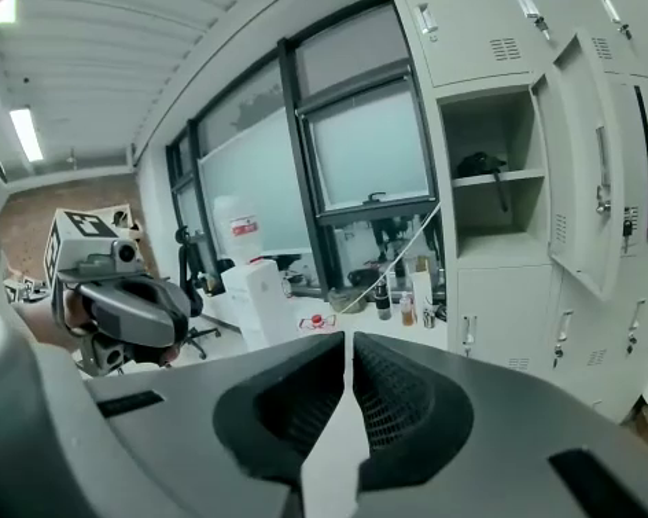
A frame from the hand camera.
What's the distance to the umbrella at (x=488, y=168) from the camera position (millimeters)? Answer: 415 mm
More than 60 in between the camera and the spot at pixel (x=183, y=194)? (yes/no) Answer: yes
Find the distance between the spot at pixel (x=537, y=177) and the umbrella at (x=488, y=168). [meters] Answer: 0.163 m
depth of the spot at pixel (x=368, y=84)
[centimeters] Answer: 100.5 cm
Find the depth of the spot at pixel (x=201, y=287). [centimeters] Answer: 285.2 cm
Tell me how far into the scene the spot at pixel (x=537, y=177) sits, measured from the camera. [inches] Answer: 14.5 in
